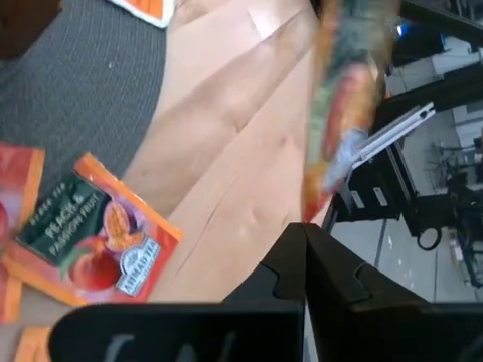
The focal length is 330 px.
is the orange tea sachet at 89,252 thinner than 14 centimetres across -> Yes.
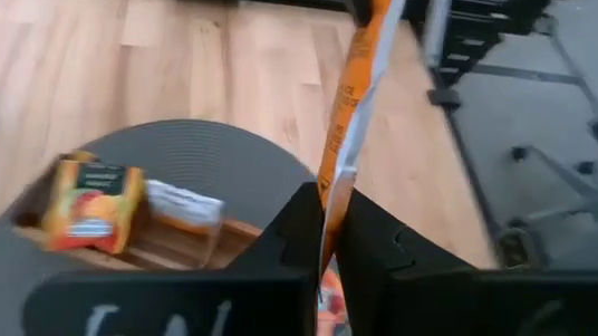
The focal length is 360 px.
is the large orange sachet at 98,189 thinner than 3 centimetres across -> No.
